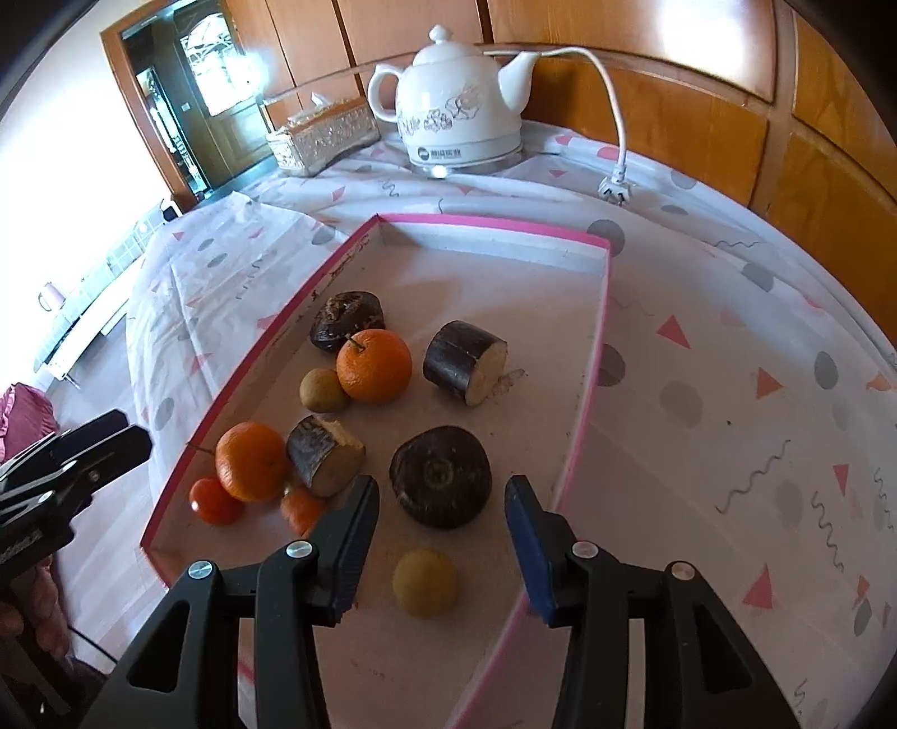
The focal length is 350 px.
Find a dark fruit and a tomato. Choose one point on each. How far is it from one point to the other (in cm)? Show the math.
Dark fruit: at (440, 475), depth ≈ 13.5 cm
Tomato: at (214, 501), depth ≈ 14.3 cm
Difference in the image plane ≈ 11.8 cm
Depth difference = 14.3 − 13.5 = 0.8 cm
Total distance = √(difference in the image plane² + depth difference²) = √(11.8² + 0.8²) = 11.8 cm
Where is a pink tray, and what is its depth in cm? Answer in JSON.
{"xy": [494, 225], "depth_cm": 22.4}
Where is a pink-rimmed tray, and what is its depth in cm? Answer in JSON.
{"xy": [596, 359], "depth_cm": 14.5}
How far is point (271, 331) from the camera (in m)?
0.20
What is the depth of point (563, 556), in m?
0.07
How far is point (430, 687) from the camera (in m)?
0.10
